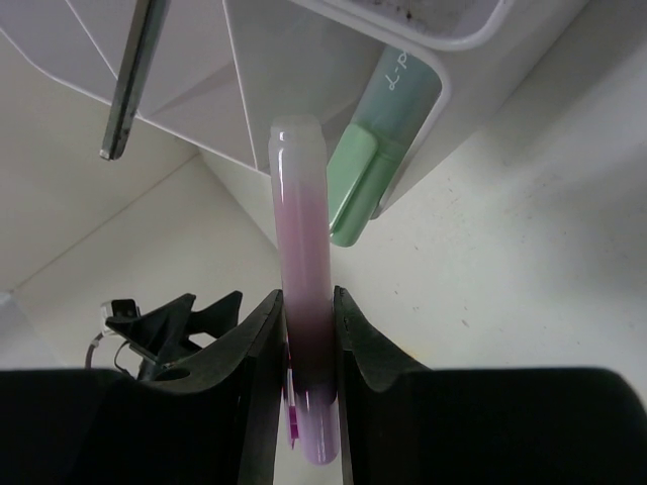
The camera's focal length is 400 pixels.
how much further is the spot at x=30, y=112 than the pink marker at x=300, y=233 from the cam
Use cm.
45.7
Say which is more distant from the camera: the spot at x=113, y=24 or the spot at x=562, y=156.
spot at x=562, y=156
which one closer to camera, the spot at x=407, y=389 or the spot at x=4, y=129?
spot at x=407, y=389
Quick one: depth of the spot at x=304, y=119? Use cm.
9.7
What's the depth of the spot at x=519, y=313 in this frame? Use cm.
26.2
